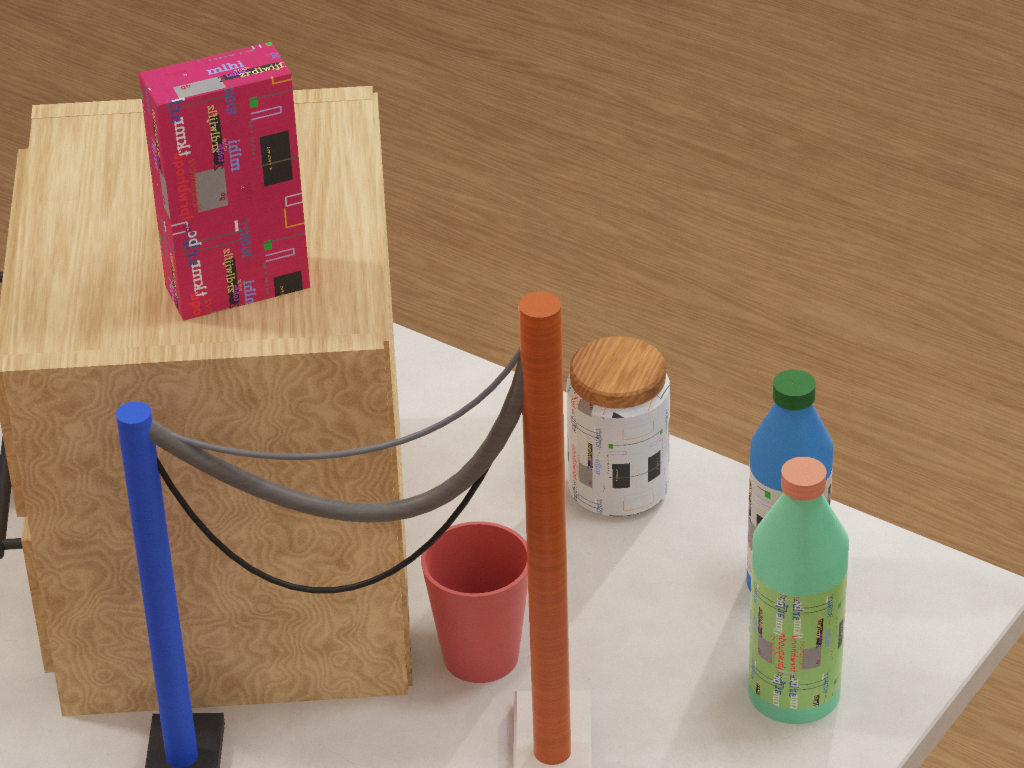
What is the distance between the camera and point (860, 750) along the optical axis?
6.835ft

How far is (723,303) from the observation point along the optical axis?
3.47m

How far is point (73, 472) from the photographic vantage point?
1988mm

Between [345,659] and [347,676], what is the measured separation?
0.056ft

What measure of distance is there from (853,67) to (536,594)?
2012mm

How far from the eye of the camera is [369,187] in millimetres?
2080

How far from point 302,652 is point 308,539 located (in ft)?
0.35

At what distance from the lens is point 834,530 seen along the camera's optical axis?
201.8cm

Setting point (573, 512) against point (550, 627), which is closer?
point (550, 627)

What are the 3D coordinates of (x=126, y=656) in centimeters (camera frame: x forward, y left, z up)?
(209.8, 27.1, -19.2)

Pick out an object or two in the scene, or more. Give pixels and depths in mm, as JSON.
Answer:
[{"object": "bottle", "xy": [798, 600], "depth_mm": 2029}, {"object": "cup", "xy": [478, 598], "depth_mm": 2077}]

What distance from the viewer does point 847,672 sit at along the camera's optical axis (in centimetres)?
214.3

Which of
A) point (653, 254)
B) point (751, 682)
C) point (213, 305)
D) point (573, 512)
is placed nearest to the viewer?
point (213, 305)

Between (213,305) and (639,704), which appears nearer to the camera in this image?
(213,305)

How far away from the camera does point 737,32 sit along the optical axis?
3923mm

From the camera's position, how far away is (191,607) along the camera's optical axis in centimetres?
207.2

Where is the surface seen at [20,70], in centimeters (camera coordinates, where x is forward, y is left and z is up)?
(390.0, 64.3, 41.0)

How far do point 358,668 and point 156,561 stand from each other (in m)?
0.23
